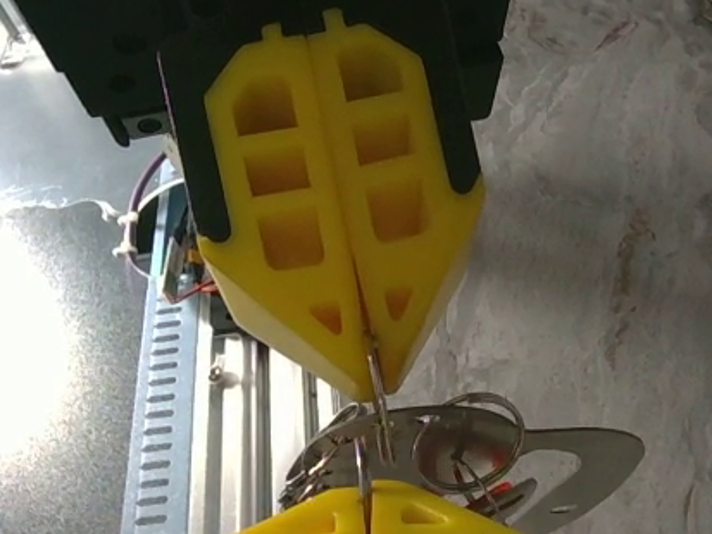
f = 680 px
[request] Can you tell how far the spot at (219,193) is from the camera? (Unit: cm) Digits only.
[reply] 11.3
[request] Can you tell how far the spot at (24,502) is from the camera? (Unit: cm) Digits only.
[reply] 40.1
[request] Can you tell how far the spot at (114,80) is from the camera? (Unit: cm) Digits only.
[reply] 14.8
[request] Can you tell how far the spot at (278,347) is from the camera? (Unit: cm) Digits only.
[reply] 12.7
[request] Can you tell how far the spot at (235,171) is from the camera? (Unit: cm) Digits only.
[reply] 11.4
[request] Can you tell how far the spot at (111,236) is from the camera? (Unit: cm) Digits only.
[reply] 51.3
